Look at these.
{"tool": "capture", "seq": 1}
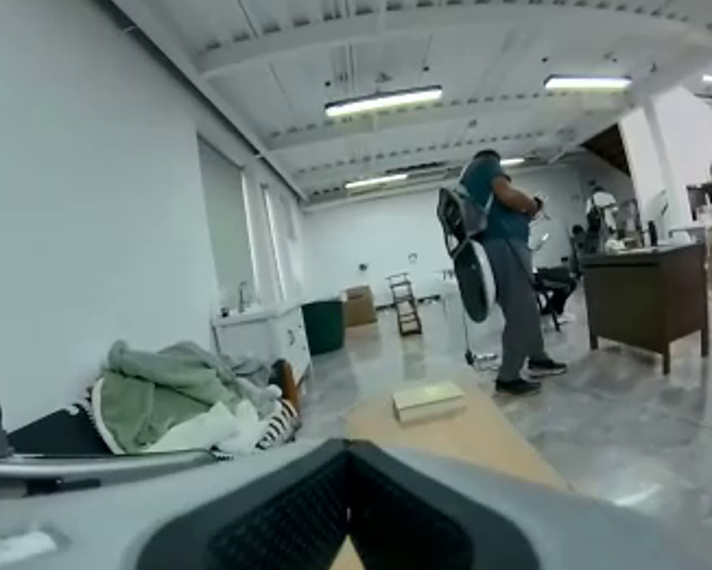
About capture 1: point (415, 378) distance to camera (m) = 2.53
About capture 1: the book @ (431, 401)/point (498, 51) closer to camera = book @ (431, 401)
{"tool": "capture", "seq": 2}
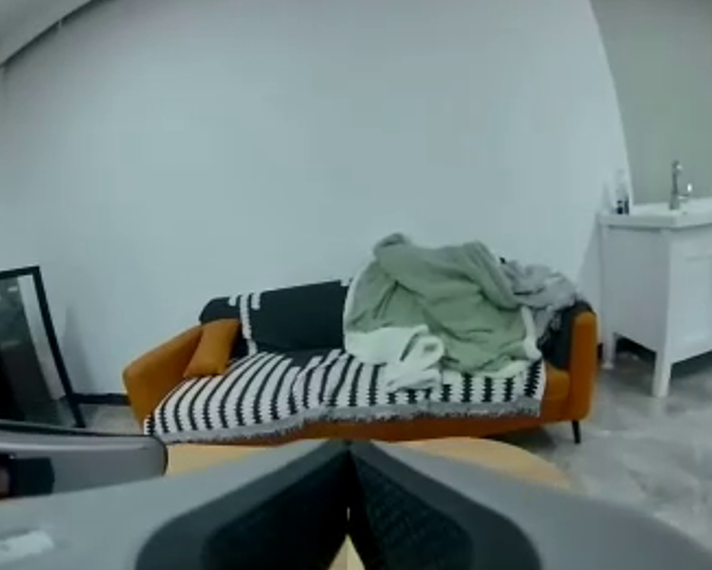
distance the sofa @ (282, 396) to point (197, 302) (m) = 0.94
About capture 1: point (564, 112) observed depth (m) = 3.87
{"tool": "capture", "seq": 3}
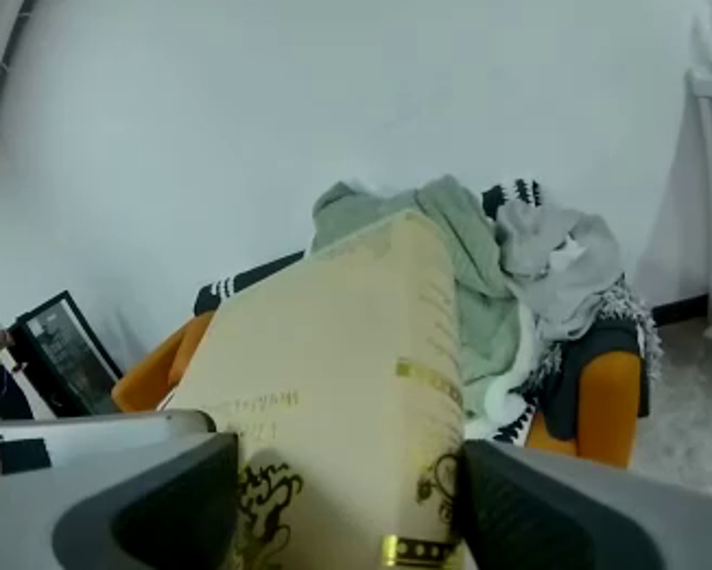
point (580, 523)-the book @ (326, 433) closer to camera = point (580, 523)
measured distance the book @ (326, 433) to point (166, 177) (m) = 1.59
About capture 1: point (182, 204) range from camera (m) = 2.06
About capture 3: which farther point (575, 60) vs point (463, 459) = point (575, 60)
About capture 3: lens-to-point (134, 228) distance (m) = 1.59
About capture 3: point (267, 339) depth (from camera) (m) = 0.13
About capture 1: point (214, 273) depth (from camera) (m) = 2.41
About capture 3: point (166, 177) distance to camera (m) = 1.33
